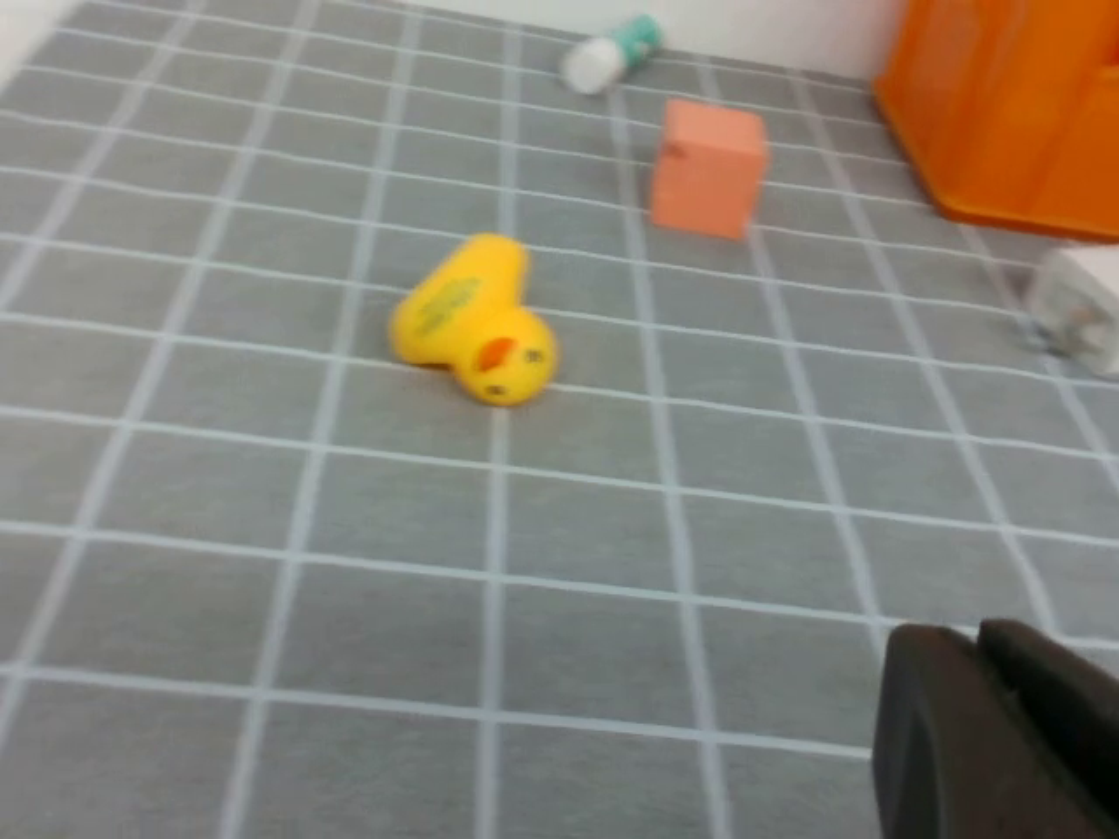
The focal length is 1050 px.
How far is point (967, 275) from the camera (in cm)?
40.8
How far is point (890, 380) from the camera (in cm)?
34.7
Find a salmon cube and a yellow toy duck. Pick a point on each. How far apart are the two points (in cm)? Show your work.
Salmon cube: pixel (708, 166), depth ≈ 38.4 cm
Yellow toy duck: pixel (474, 325), depth ≈ 28.8 cm
Gap in the image plane ≈ 10.3 cm
Depth gap = 38.4 − 28.8 = 9.6 cm
Total distance = √(gap in the image plane² + depth gap²) = √(10.3² + 9.6²) = 14.1 cm
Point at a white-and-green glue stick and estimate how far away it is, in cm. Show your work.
Position in the image: (611, 53)
Opposite edges: (599, 37), (625, 74)
Span in the image = √((625 − 599)² + (74 − 37)²) = 45 px
Actual span ≈ 2.0 cm
Depth = focal length × actual span / span in the image = 1050 × 2.0 / 45 = 46.7 cm
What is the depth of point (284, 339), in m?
0.313
